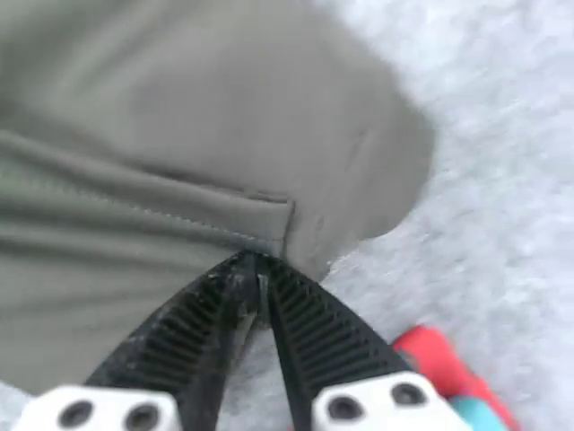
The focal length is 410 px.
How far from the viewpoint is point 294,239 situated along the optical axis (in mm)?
135

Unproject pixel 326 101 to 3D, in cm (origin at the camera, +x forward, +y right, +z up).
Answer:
(12.7, 1.4, 3.4)

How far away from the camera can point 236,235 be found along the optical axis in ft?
0.434

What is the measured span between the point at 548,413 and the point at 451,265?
10.8 centimetres

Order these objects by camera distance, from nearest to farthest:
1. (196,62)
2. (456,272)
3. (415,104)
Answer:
1. (196,62)
2. (415,104)
3. (456,272)

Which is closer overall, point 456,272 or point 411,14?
point 411,14

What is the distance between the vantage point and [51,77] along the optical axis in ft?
0.358

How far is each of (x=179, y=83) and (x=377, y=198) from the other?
7.3cm

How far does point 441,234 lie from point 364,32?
0.078 meters

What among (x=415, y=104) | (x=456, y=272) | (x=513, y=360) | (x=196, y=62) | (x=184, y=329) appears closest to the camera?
(x=184, y=329)

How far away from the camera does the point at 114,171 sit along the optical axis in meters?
0.120

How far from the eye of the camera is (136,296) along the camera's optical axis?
0.424ft

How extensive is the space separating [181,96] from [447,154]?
0.093 metres

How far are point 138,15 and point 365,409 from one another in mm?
108

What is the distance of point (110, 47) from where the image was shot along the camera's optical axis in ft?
0.361

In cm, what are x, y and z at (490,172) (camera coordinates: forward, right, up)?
(15.2, 7.7, 1.4)

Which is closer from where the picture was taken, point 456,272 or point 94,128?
point 94,128

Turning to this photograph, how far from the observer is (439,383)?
0.497 ft

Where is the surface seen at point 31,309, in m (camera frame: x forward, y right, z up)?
(0.121, -0.074, -0.029)

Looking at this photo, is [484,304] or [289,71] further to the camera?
[484,304]

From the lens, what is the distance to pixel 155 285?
0.427ft

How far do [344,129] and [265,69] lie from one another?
3.1cm

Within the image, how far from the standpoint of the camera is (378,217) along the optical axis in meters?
0.142
